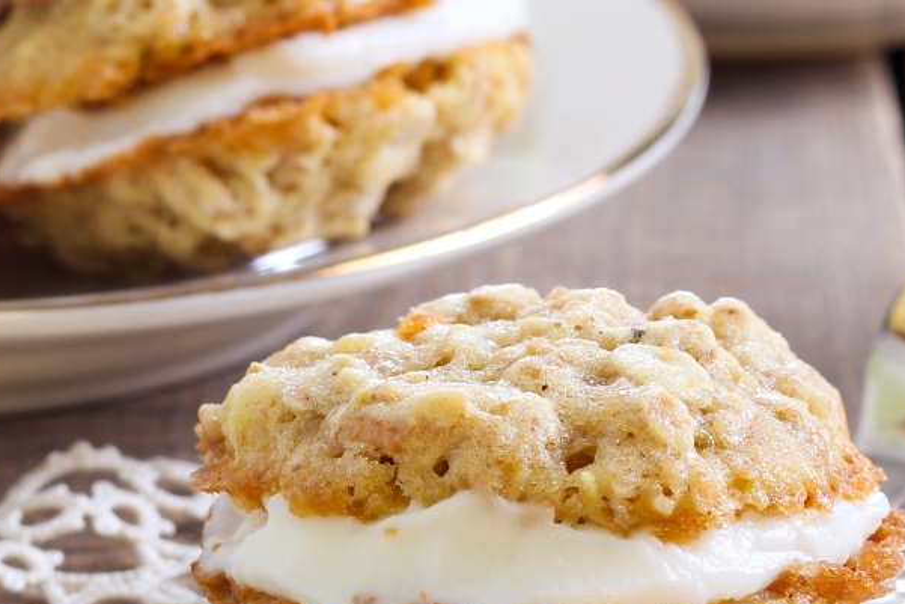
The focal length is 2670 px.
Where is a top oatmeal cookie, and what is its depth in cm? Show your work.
Position in the image: (542, 419)
Edge pixels: (201, 419), (839, 411)
Apparent size = √((839 - 201)² + (419 - 411)²) = 638 px
Physical size ≈ 6.5 cm
Depth = focal length × physical size / apparent size = 2670 × 6.5 / 638 = 27.2 cm
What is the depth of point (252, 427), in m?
0.277
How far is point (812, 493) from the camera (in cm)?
27.0
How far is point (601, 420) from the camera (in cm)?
26.4
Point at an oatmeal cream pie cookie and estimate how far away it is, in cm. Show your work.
Position in the image: (548, 514)
Edge pixels: (201, 482), (902, 526)
Apparent size = √((902 - 201)² + (526 - 482)²) = 702 px
Physical size ≈ 7.0 cm
Depth = focal length × physical size / apparent size = 2670 × 7.0 / 702 = 26.6 cm
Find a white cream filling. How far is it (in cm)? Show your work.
Position in the image: (508, 562)
Edge pixels: (205, 562), (863, 542)
Apparent size = √((863 - 205)² + (562 - 542)²) = 658 px
Physical size ≈ 6.5 cm
Depth = focal length × physical size / apparent size = 2670 × 6.5 / 658 = 26.4 cm
